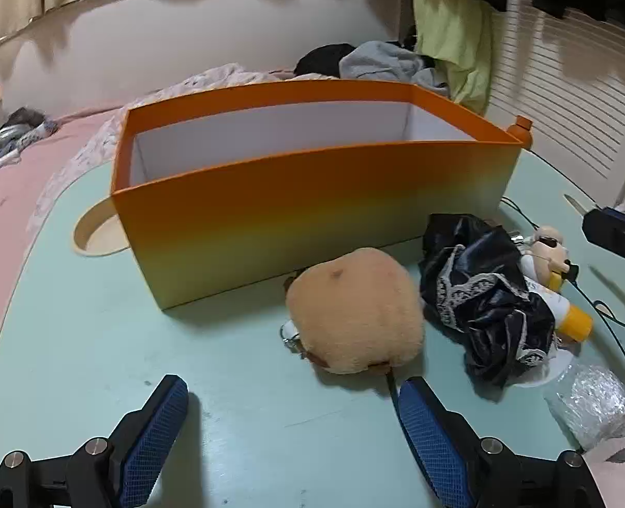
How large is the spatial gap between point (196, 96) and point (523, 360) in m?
0.246

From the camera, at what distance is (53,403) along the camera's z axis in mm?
96

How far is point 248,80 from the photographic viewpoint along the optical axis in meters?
0.539

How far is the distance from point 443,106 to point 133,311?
27.2 centimetres

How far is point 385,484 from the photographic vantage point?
8.9cm

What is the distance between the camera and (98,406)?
0.100 m

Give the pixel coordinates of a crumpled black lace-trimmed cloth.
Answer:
(485,292)

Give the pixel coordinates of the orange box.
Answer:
(314, 219)

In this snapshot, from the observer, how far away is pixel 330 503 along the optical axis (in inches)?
3.30

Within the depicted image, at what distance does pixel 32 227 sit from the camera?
44.4 cm

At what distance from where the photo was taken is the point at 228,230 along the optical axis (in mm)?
126

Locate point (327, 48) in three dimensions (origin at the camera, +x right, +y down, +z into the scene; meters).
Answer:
(0.075, -0.861, 1.126)

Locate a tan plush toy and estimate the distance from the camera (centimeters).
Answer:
(356, 320), 11.1 centimeters

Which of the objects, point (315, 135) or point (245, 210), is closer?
point (245, 210)

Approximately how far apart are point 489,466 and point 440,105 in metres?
0.264

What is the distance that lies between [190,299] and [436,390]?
12.0 centimetres

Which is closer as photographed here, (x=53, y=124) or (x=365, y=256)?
(x=365, y=256)

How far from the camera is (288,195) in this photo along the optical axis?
12.7 cm

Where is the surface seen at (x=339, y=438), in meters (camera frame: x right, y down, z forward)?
(0.011, 0.067, 0.103)

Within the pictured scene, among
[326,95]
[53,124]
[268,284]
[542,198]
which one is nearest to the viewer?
[268,284]
